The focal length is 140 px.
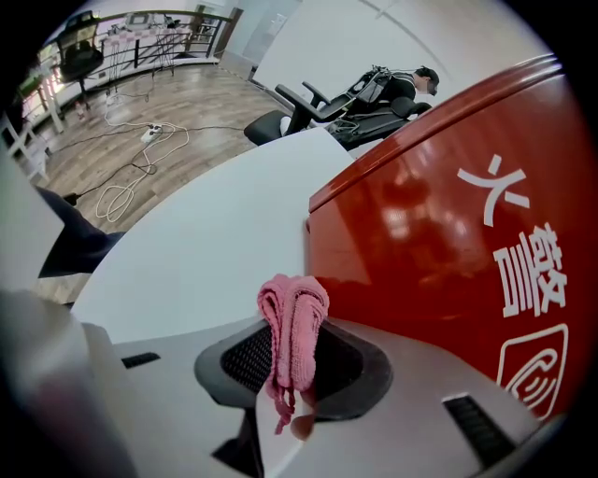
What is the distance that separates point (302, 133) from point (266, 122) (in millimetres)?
665

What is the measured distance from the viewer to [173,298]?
3.35 inches

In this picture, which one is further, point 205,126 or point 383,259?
point 205,126

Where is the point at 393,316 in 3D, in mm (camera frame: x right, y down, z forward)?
(56, 40, 66)

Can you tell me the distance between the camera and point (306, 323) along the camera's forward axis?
78mm

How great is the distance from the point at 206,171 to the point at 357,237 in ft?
3.935

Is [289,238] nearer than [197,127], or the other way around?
[289,238]

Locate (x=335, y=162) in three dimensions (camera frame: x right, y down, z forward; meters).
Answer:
(0.091, -0.187, 0.287)

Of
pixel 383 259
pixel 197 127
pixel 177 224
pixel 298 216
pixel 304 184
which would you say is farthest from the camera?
pixel 197 127

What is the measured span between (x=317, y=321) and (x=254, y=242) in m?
0.091

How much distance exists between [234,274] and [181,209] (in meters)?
0.079

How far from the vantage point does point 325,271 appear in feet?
0.392

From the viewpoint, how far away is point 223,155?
3.265 feet

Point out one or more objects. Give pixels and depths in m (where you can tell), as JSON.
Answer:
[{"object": "red panel", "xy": [449, 216]}, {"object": "cloth", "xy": [293, 327], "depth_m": 0.077}]

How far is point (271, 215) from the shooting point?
0.155 metres

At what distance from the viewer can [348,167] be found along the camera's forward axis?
0.116 meters

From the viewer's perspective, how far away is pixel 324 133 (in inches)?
13.05

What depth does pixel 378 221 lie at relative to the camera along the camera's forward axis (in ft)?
0.281
